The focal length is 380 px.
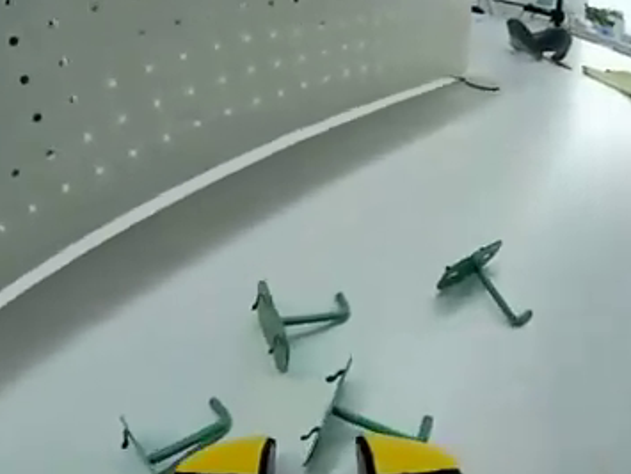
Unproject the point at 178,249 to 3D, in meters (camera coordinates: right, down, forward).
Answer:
(-0.085, 0.007, 0.224)

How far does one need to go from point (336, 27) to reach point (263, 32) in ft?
0.256

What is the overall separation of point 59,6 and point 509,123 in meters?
0.412

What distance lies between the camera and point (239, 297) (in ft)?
0.623

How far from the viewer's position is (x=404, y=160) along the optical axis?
11.51 inches

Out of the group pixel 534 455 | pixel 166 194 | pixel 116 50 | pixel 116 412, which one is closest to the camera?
pixel 534 455

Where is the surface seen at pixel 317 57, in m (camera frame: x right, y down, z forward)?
(0.002, -0.156, 0.301)

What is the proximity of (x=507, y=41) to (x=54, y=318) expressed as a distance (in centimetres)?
109.8

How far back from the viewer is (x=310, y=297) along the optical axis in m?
0.187

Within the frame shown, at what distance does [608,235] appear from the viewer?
0.686 ft

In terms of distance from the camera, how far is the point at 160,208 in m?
0.262

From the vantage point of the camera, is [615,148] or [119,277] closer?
[119,277]

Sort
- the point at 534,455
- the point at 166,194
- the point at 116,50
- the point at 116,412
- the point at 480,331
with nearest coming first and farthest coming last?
the point at 534,455 → the point at 116,412 → the point at 480,331 → the point at 116,50 → the point at 166,194

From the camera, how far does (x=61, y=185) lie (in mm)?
200

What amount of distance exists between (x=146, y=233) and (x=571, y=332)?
0.265 meters

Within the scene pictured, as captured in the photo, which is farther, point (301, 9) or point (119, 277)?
point (301, 9)

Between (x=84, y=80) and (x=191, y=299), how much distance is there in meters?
0.148

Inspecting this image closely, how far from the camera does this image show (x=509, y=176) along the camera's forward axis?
0.885 ft

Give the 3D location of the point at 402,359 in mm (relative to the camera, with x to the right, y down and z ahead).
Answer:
(38, 53, 155)

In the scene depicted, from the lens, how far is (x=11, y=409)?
133mm

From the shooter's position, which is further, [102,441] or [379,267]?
[379,267]

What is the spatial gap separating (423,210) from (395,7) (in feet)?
0.791

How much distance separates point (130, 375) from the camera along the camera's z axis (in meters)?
0.154
